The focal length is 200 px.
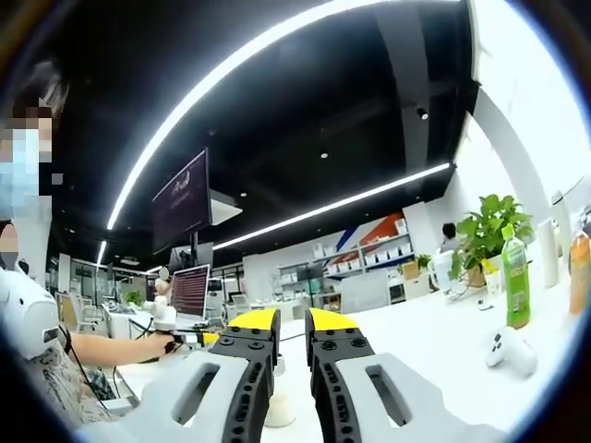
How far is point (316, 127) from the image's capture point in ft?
7.91

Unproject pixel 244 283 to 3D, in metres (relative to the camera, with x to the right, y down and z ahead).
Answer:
(-1.473, 1.899, 5.440)

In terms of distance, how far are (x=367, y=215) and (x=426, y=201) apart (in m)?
1.91

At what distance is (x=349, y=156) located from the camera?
120.80 inches

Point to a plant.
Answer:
(494, 226)

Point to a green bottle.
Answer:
(515,277)

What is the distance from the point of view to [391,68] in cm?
149.5

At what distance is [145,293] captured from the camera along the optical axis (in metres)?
4.36

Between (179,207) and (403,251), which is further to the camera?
(403,251)

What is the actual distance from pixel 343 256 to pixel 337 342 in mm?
5746

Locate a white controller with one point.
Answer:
(508, 347)

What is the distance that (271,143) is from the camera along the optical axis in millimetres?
2578

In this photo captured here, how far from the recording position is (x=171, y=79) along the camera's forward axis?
1.31 m

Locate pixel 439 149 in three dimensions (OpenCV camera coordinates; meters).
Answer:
(2.890, -1.416, 2.867)

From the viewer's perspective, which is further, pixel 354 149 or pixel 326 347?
pixel 354 149

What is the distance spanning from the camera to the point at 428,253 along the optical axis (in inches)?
161.88

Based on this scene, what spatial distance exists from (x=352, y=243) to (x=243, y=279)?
342.2 cm

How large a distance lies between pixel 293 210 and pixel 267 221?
0.77 metres

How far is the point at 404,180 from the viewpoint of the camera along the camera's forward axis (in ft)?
11.21

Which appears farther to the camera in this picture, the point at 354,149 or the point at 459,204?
the point at 459,204
